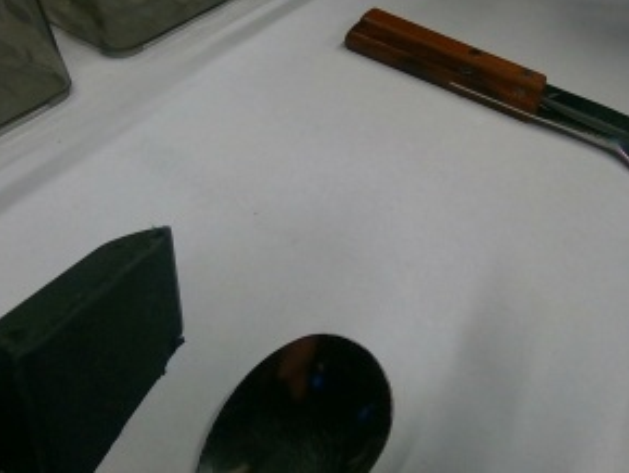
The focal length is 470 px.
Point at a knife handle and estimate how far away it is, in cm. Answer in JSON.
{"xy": [502, 85], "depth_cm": 21.8}
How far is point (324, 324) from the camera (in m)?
0.141
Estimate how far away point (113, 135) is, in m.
0.179
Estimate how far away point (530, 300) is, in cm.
15.5
